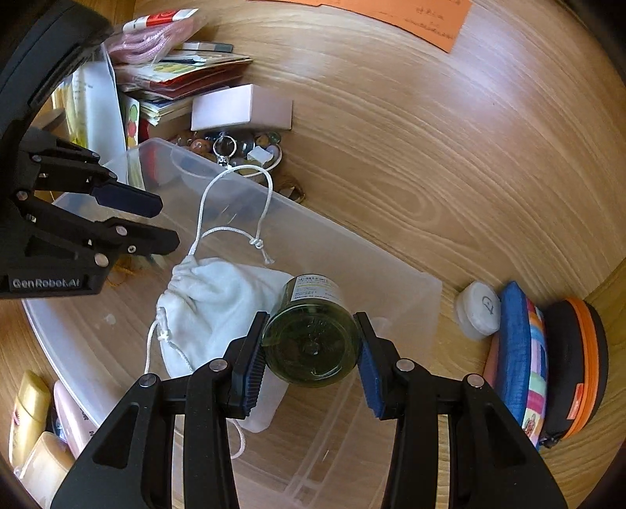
Seen from the camera, pixel (x=278, y=60) lies at a depth of 17.9 cm.
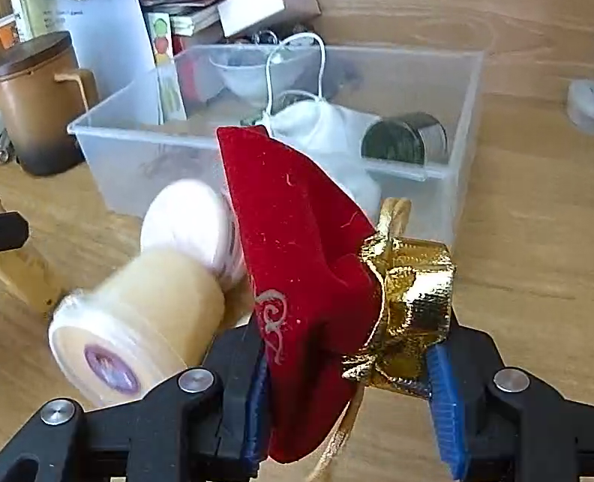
Seen from the camera, pixel (x=462, y=66) lies at a depth of 30.1 cm.
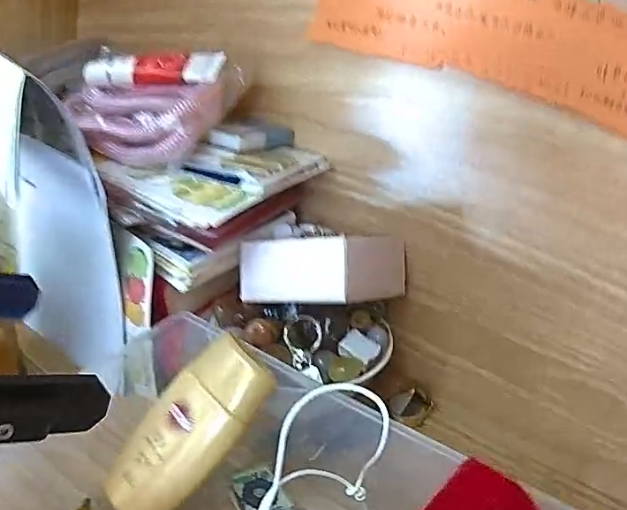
Seen from the camera, pixel (x=3, y=233) lies at a depth of 38.4 cm.
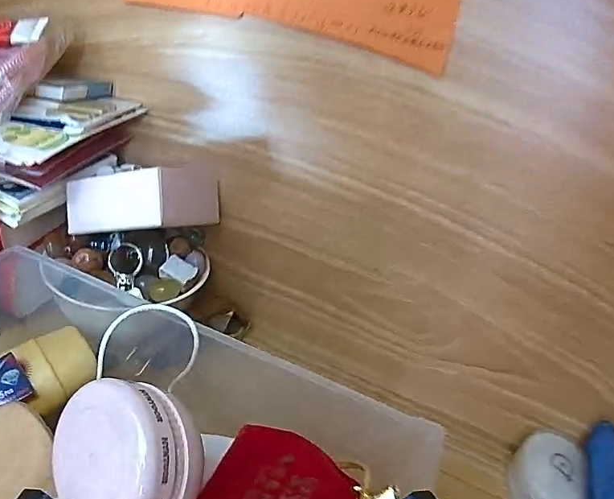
Seen from the camera, pixel (x=100, y=406) lies at a depth of 16.2 cm.
